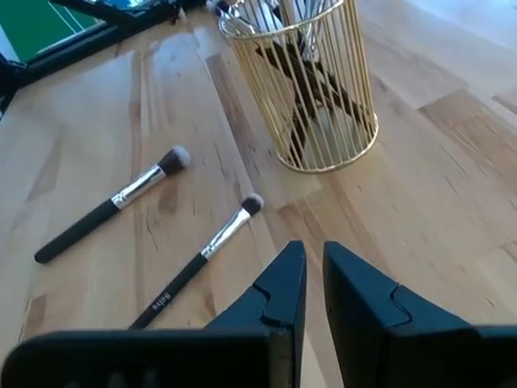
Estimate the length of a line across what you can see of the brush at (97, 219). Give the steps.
True size ≈ 14.2 cm
Edges: (41, 262), (187, 151)
Size in the image = √((187 − 41)² + (262 − 151)²) = 183 px
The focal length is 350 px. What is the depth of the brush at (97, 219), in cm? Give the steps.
Distance = focal length × true size / size in the image = 350 × 14.2 / 183 = 27.2 cm
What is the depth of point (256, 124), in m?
0.309
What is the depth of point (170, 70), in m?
0.450
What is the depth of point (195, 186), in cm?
27.9
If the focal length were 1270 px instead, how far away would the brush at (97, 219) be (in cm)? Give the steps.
Distance = focal length × true size / size in the image = 1270 × 14.2 / 183 = 98.5 cm
